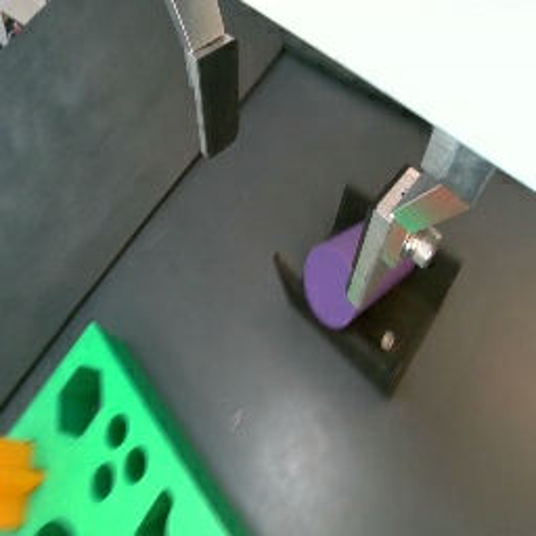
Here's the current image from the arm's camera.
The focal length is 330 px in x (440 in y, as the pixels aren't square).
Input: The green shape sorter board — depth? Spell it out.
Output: twenty-eight centimetres
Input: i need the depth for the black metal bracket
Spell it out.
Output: thirty centimetres
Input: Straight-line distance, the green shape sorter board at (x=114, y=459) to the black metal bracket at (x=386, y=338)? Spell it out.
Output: twenty-five centimetres
